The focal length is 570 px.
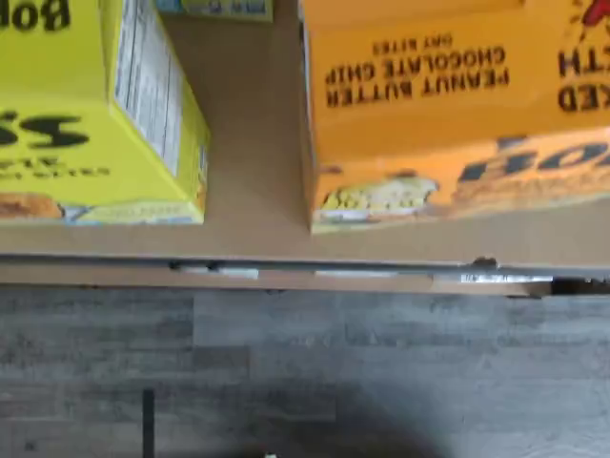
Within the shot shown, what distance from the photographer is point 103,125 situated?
160 millimetres

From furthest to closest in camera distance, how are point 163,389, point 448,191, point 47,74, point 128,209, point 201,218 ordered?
1. point 163,389
2. point 201,218
3. point 128,209
4. point 448,191
5. point 47,74

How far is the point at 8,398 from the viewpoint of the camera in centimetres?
98.9

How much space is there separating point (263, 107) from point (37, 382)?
2.894 ft

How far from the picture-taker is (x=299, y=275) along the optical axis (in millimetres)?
947

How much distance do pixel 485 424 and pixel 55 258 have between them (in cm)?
86.3

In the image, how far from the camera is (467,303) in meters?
1.01

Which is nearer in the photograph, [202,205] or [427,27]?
[427,27]

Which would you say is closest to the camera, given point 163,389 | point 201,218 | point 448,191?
point 448,191

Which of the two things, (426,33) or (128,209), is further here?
(128,209)

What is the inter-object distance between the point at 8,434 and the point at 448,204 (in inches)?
39.81

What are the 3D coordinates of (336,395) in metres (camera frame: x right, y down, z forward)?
(0.041, 0.269, 0.992)

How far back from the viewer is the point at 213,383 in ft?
3.26

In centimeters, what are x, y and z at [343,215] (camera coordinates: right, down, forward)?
(1.2, -1.0, 23.5)

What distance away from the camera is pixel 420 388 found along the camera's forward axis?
0.99 meters

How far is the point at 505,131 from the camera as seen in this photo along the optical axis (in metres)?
0.15

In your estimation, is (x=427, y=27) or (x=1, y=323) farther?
(x=1, y=323)

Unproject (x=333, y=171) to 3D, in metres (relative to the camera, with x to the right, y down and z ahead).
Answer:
(0.005, -0.018, 0.153)

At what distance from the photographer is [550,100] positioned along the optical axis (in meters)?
0.15

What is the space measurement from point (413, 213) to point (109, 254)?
154 mm

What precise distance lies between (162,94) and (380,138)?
89 mm

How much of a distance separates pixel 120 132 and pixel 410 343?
0.89 metres

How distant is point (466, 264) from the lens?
29.3cm
